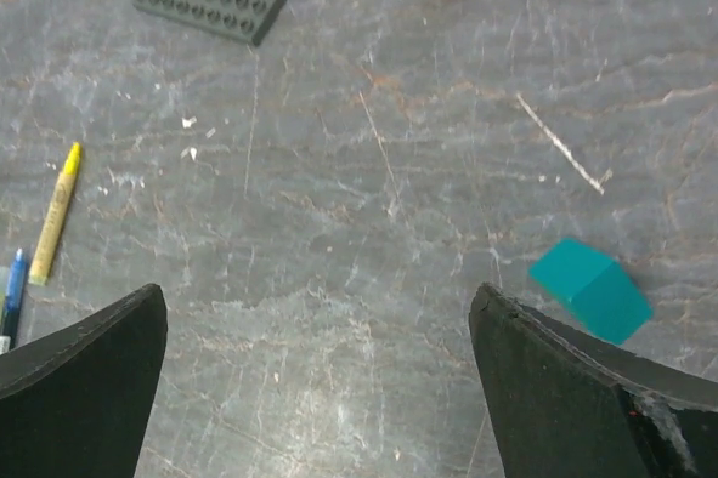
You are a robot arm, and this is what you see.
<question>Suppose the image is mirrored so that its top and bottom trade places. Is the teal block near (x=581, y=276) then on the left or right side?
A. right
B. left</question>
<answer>A</answer>
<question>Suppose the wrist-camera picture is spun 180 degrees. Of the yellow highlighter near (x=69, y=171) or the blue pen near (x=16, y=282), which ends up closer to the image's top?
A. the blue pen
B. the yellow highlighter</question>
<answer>A</answer>
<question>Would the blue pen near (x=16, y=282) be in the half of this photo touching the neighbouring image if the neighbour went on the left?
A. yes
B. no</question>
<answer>A</answer>
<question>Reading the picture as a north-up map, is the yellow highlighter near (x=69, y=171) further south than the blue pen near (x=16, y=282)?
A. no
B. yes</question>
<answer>A</answer>
